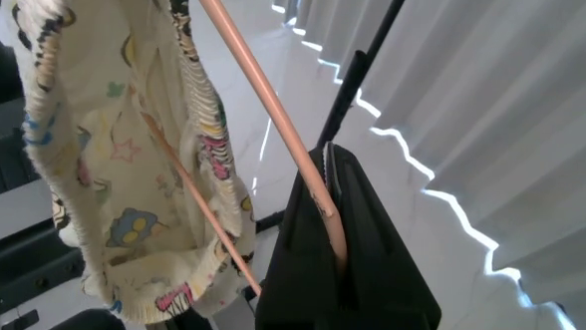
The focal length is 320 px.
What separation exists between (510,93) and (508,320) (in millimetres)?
862

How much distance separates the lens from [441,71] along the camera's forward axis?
1.36 m

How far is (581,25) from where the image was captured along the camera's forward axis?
0.90m

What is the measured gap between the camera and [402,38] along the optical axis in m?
1.45

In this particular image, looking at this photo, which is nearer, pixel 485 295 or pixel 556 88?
pixel 556 88

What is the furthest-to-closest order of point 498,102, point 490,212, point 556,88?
point 490,212, point 498,102, point 556,88

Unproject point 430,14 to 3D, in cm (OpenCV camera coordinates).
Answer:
(56.1, -61.5, 129.5)

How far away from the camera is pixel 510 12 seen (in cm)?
104.6

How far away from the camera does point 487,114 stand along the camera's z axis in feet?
4.05

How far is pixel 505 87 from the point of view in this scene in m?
1.14

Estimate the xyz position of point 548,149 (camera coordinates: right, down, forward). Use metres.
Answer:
(0.884, -0.055, 1.084)

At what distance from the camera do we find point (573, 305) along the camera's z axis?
1198mm

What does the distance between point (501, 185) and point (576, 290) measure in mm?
430

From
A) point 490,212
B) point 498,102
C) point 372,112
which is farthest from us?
point 372,112

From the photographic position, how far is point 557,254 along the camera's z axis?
1.15 meters

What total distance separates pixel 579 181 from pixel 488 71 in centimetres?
48.1

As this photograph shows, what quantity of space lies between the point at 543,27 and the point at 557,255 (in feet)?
2.64

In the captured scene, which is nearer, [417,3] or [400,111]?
[417,3]

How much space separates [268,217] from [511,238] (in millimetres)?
1013

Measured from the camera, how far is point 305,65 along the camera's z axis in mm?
1829

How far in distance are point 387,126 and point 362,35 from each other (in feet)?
1.56

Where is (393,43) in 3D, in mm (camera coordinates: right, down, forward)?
(472, -572, 1500)

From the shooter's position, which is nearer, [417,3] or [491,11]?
[491,11]
